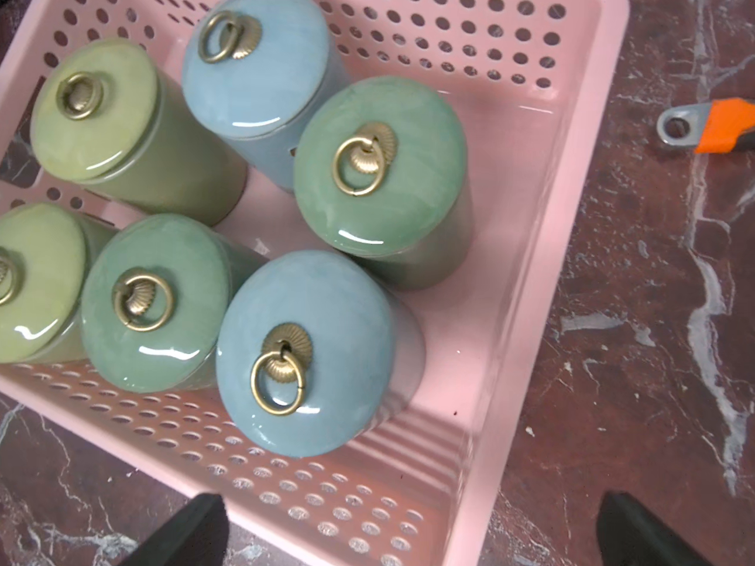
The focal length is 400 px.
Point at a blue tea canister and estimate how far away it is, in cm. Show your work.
Position in the image: (320, 343)
Opposite edges: (263, 266), (360, 432)
Span in the image = √((360 − 263)² + (432 − 266)²) = 192 px
Physical span ≈ 7.8 cm
Depth = focal length × physical span ÷ span in the image = 400 × 7.8 ÷ 192 = 16.2 cm
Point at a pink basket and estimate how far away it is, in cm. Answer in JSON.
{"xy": [507, 35], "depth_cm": 21.0}
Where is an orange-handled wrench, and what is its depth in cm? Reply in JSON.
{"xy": [730, 123], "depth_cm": 21.6}
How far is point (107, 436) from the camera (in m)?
0.18
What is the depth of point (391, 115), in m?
0.17
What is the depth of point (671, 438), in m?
0.21
